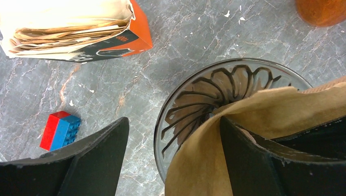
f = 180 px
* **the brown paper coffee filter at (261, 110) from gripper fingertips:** 0.068 meters
